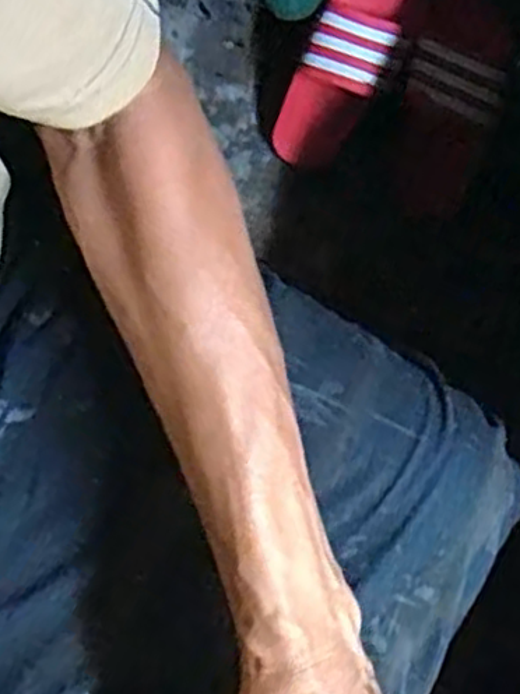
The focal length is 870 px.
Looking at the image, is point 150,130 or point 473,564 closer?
point 150,130

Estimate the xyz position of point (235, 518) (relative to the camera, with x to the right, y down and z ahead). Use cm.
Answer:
(-0.9, 6.7, 36.9)

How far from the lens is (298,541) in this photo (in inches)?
14.81

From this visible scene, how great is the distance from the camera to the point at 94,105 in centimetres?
34.0

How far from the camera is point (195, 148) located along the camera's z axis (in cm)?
36.5

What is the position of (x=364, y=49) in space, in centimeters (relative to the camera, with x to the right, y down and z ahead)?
(11.3, -32.7, 91.1)

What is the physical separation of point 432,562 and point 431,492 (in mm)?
36

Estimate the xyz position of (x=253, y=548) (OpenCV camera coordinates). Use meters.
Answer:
(-0.001, 0.077, 0.366)

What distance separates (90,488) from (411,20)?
2.160ft

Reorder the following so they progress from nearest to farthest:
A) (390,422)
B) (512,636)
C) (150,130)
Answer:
(150,130) < (390,422) < (512,636)

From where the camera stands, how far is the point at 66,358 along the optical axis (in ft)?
1.559

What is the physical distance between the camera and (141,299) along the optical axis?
1.228 feet

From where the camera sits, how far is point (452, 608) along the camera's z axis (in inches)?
18.54

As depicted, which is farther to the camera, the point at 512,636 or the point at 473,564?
the point at 512,636

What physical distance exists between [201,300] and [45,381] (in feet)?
0.466

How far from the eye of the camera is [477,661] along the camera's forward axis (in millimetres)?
1091

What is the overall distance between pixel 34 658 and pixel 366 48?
2.283ft

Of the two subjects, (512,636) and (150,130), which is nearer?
(150,130)

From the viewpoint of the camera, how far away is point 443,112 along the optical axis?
0.921 meters

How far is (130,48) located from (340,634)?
25.2 centimetres

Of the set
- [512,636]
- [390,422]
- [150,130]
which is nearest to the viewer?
[150,130]

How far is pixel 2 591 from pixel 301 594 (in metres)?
0.162

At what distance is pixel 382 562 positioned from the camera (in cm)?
46.2
